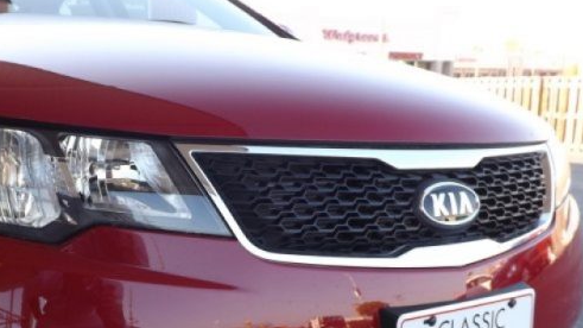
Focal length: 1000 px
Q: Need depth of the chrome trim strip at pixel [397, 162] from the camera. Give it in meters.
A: About 1.562 m
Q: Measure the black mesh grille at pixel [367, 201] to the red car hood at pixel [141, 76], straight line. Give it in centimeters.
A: About 40.0 cm
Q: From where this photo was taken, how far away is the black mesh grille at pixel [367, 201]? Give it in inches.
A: About 60.7 in
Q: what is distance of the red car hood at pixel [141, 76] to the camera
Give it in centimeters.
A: About 156.3 cm
